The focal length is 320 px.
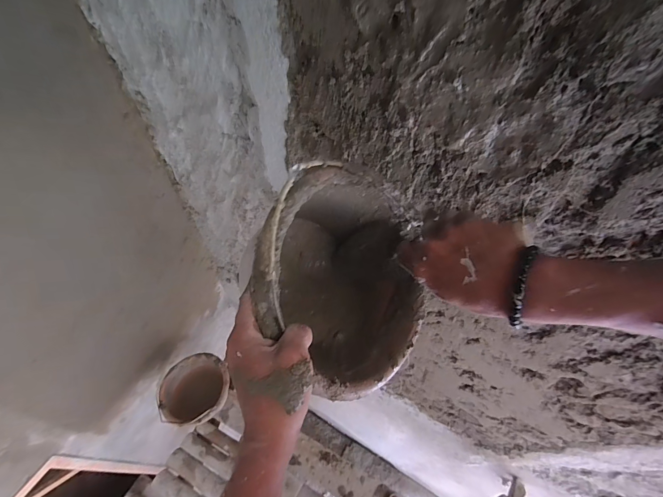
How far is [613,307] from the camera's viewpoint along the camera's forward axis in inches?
8.99

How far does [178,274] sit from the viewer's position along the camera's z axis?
1.277 meters

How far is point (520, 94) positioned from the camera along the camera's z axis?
0.334 metres

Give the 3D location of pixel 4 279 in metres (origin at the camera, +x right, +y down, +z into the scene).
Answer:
(-0.754, 0.072, 0.753)

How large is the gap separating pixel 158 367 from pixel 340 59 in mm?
1453

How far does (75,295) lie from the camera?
3.083 ft

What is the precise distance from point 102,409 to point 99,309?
47.3 cm

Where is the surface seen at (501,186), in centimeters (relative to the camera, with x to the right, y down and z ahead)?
(21.6, -7.9, 41.1)

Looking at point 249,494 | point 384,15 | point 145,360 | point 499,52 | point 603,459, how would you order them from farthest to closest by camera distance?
1. point 145,360
2. point 603,459
3. point 384,15
4. point 499,52
5. point 249,494

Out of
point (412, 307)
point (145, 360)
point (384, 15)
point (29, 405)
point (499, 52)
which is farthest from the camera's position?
point (145, 360)

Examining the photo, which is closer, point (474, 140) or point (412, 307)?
point (474, 140)

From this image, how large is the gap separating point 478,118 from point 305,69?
0.782ft

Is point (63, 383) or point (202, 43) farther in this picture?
point (63, 383)

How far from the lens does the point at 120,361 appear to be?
121.3 cm

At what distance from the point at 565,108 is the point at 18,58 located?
36.13 inches

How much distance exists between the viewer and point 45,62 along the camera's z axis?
65.9 centimetres

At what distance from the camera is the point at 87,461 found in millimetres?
1310

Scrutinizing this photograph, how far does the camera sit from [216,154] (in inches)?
29.95

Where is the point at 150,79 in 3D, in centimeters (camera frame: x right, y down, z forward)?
(-38.8, -36.1, 69.6)

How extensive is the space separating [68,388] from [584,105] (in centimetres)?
144.8

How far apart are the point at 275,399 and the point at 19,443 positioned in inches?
49.60

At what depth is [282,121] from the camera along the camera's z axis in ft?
1.778

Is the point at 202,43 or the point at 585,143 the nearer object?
the point at 585,143
